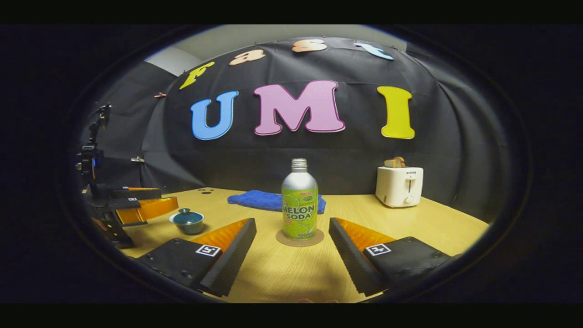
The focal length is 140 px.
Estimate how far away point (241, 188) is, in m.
0.687
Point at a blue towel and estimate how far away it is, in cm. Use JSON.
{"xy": [258, 199], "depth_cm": 51.3}
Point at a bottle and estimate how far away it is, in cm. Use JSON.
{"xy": [298, 186], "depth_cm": 25.4}
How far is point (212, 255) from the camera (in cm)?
6.7
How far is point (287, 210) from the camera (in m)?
0.267
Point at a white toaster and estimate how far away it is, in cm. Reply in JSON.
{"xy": [399, 180], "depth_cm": 39.9}
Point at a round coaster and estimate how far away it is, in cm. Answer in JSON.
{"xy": [319, 237], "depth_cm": 28.1}
